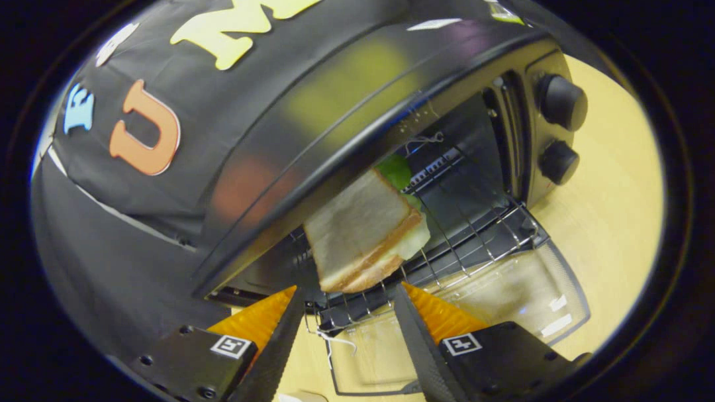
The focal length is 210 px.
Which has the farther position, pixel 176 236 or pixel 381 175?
pixel 176 236

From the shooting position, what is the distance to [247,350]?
0.052 metres

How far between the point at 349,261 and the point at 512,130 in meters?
0.148

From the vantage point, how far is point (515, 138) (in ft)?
0.309

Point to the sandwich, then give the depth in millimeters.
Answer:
(364, 233), 155 millimeters

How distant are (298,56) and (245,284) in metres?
0.548

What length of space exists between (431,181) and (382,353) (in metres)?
0.238

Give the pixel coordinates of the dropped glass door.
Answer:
(516, 295)

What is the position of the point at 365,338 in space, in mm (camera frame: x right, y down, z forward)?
(11, 189, 206)

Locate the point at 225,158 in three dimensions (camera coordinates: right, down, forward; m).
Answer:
(-0.371, -0.140, 0.509)

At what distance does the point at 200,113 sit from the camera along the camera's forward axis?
0.407 metres

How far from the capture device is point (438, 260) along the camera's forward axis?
0.187 metres

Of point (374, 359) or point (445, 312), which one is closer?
point (445, 312)

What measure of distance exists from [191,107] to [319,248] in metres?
0.573

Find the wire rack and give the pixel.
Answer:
(450, 249)

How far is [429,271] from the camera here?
0.612 ft

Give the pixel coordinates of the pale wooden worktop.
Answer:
(608, 216)

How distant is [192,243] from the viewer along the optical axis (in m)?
0.658

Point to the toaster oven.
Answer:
(331, 130)

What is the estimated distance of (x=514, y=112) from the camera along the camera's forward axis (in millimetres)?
79

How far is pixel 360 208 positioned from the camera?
0.170 metres

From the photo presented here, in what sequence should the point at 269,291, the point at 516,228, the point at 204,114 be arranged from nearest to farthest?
1. the point at 516,228
2. the point at 269,291
3. the point at 204,114
